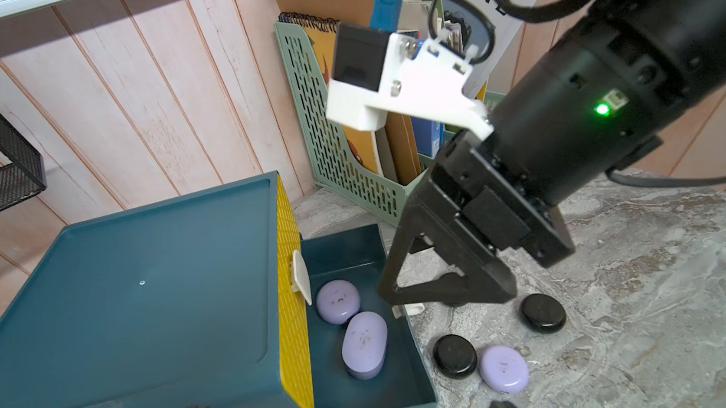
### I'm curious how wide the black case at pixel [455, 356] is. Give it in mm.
47 mm.

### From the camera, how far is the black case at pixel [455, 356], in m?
0.33 m.

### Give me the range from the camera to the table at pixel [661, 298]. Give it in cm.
35 cm.

